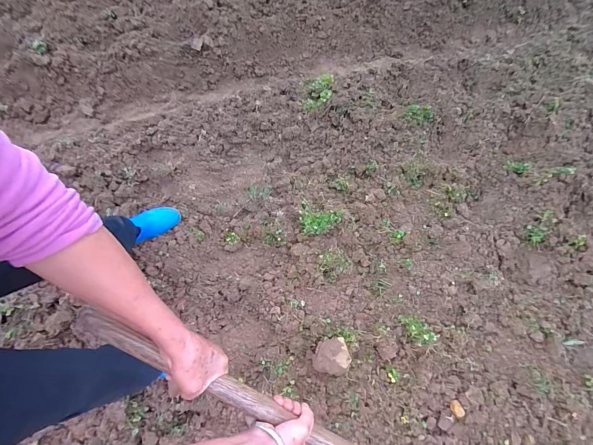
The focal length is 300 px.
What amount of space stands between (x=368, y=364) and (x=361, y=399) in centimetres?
10.1

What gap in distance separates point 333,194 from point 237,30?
99.2 cm

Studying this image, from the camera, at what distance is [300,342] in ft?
2.980

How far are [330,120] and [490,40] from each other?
1291 mm

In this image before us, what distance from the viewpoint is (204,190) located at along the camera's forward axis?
1154 millimetres

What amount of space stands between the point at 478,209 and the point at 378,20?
1176 millimetres

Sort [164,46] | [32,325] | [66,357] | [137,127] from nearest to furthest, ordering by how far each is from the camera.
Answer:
[66,357]
[32,325]
[137,127]
[164,46]

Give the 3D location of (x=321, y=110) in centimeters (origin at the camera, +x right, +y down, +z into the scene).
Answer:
(10.4, -45.9, 121.6)

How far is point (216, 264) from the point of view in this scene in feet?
3.491

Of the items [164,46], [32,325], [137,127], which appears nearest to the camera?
[32,325]

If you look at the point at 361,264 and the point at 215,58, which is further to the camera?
the point at 215,58

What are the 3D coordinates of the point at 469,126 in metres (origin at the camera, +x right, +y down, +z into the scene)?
(0.748, -0.416, 1.284)

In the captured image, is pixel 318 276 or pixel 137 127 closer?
pixel 318 276

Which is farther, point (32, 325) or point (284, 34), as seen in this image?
point (284, 34)

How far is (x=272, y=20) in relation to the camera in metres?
1.461

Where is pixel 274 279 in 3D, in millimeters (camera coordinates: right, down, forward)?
(-75, 193, 1001)

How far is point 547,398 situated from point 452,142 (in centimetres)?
96.6

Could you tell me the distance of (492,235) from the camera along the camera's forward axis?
1078 mm

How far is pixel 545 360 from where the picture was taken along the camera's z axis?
2.932ft

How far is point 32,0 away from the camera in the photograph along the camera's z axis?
1533 millimetres

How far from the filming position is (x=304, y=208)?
1.091 m

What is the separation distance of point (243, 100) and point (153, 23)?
0.674 meters

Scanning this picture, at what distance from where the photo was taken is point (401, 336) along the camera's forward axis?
3.069ft
